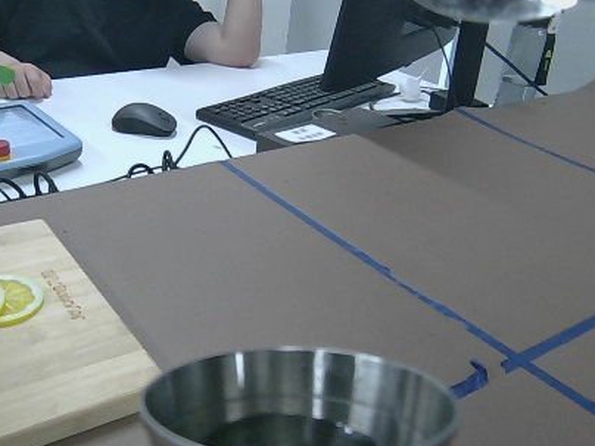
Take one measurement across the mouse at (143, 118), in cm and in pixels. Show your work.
Actual size ≈ 9.9 cm
Opposite edges: (114, 115), (175, 122)
Apparent size = √((175 - 114)² + (122 - 115)²) = 61 px
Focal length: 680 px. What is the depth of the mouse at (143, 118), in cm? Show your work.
Distance = focal length · actual size / apparent size = 680 · 9.9 / 61 = 110.4 cm
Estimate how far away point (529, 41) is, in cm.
115.5
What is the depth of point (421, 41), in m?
1.088
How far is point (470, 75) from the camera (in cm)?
104.8
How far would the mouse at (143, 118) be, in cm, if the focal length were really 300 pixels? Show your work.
Distance = focal length · actual size / apparent size = 300 · 9.9 / 61 = 48.7 cm
